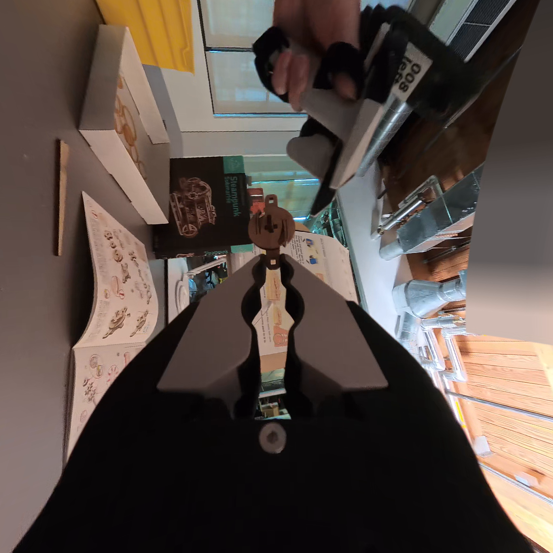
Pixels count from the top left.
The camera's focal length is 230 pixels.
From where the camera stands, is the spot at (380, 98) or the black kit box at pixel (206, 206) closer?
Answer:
spot at (380, 98)
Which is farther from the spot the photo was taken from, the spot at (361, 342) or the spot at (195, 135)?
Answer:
spot at (195, 135)
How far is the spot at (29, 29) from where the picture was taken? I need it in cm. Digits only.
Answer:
18.3
